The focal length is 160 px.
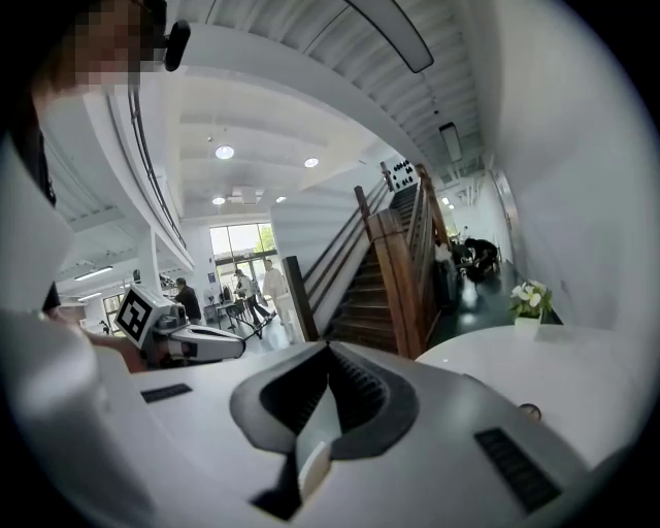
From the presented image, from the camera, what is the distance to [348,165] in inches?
218.61

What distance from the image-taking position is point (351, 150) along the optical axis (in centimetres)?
511.4

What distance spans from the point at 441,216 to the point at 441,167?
1535mm

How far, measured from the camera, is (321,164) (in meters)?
5.579

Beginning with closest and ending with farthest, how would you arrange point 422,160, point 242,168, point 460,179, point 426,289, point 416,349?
point 416,349 < point 426,289 < point 422,160 < point 460,179 < point 242,168

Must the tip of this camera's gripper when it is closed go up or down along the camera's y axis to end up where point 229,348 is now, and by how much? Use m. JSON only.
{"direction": "down", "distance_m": 0.060}

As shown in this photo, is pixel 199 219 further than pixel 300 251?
Yes

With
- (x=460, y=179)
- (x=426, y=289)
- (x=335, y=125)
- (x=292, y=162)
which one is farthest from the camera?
(x=292, y=162)

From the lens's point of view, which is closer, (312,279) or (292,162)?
(312,279)

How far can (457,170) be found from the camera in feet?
9.170

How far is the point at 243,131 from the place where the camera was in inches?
132.02

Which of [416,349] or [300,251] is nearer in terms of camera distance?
[416,349]

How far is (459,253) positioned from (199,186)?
8.323m

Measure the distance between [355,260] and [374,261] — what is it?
0.358 metres

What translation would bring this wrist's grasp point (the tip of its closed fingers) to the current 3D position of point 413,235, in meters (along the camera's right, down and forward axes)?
(0.693, -0.306, 1.118)

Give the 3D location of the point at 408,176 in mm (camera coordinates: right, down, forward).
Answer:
(3157, -3665, 5534)

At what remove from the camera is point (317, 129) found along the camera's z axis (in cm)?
409.7

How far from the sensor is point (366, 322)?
1776 millimetres

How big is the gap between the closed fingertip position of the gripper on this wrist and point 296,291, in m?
1.840

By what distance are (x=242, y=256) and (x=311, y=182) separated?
4.552 meters

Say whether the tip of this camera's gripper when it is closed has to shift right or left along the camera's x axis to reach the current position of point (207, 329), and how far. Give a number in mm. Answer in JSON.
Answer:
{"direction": "left", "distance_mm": 203}

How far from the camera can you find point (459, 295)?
7.094 feet

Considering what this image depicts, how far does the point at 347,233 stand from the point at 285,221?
1199 millimetres

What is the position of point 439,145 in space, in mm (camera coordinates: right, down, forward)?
(1865, -2080, 1975)

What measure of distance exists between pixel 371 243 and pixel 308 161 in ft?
14.100

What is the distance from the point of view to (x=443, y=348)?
14.03 inches

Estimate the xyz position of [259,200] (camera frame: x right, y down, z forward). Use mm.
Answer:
(-3317, -2938, 6351)
